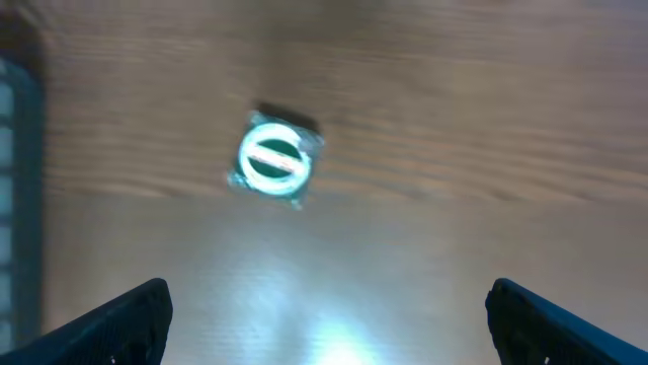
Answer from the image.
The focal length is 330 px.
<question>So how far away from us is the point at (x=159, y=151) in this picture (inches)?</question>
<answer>11.6 in</answer>
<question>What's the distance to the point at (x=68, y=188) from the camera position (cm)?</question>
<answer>29.0 cm</answer>
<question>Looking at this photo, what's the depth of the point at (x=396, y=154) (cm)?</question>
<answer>30.9 cm</answer>
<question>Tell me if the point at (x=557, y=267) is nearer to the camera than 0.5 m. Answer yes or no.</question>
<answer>yes</answer>
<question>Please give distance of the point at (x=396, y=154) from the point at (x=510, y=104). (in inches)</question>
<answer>4.8 in</answer>
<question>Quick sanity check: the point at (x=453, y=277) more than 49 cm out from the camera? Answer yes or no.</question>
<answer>no</answer>
